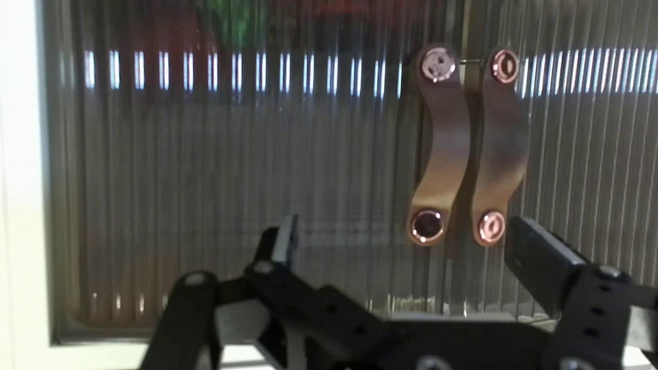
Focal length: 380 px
depth of pixel (76,259)
Use m. Reply in plain English. Answer: The estimated depth of pixel (76,259) from the camera is 0.200 metres.
depth of pixel (311,303)
Use m. Reply in plain English. Answer: The estimated depth of pixel (311,303) from the camera is 0.093 metres.
depth of pixel (47,141)
Use m. Reply in plain English. Answer: The estimated depth of pixel (47,141) from the camera is 0.185 metres.
depth of pixel (324,346)
Use m. Reply in plain English. Answer: The estimated depth of pixel (324,346) from the camera is 0.086 metres.
depth of pixel (215,323)
Use m. Reply in plain English. Answer: The estimated depth of pixel (215,323) from the camera is 0.096 metres.
depth of pixel (181,290)
Use m. Reply in plain English. Answer: The estimated depth of pixel (181,290) from the camera is 0.103 metres.
